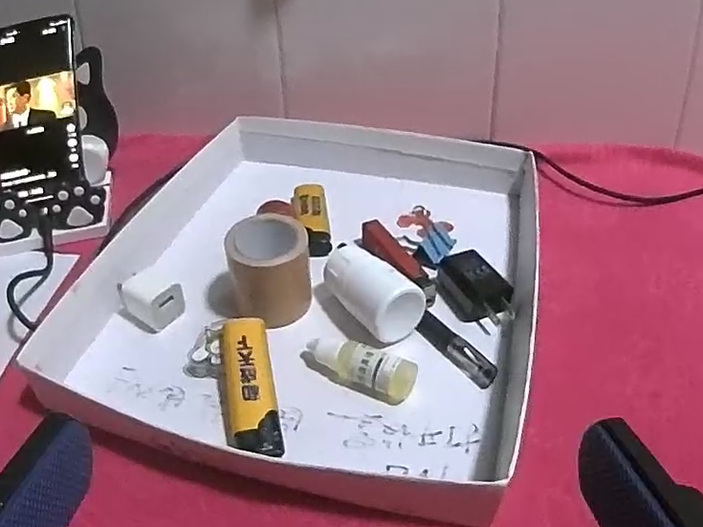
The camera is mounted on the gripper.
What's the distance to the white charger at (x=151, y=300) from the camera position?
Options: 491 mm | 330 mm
330 mm
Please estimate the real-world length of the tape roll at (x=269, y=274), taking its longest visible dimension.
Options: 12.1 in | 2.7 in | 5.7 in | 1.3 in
2.7 in
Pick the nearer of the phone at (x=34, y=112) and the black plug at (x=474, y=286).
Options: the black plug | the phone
the black plug
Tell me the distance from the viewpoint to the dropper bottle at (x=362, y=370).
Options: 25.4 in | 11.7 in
11.7 in
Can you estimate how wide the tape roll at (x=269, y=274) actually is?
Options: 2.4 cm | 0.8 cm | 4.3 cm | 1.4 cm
4.3 cm
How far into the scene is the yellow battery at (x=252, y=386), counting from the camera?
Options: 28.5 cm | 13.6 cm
28.5 cm
